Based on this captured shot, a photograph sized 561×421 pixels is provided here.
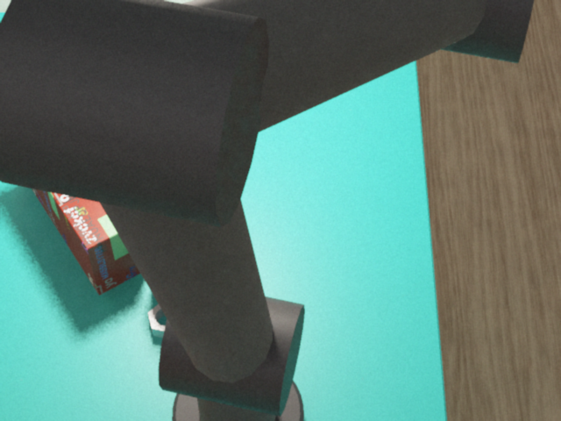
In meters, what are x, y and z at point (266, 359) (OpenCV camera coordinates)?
(-0.012, 0.121, 0.949)

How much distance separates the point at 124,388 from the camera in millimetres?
1165

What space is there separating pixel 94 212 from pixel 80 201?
0.02 metres

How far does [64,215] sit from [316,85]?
612mm

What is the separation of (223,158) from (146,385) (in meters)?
0.71

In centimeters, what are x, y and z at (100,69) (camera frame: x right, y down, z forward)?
(-7.6, -5.9, 48.9)

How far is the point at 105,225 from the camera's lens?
45.66 inches

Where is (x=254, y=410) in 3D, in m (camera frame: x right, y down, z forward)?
(-0.023, 0.178, 1.035)

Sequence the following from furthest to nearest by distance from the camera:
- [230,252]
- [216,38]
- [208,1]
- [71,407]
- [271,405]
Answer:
[71,407] > [271,405] > [230,252] > [208,1] > [216,38]

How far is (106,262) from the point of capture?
1183mm

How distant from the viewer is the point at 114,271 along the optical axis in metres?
1.20

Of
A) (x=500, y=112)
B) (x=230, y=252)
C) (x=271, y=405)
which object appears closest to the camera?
(x=230, y=252)

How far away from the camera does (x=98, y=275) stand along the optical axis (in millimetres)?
1193

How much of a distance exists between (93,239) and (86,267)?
0.214 feet

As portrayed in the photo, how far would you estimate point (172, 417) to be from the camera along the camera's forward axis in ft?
3.66

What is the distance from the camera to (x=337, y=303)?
1219mm

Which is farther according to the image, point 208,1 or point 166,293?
point 166,293

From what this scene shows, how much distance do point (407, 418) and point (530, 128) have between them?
1.48 meters

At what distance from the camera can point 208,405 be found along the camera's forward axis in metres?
1.03

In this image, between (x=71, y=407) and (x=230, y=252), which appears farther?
(x=71, y=407)

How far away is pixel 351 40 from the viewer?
2.072 ft

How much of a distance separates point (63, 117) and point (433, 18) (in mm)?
305

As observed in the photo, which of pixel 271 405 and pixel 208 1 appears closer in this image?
pixel 208 1
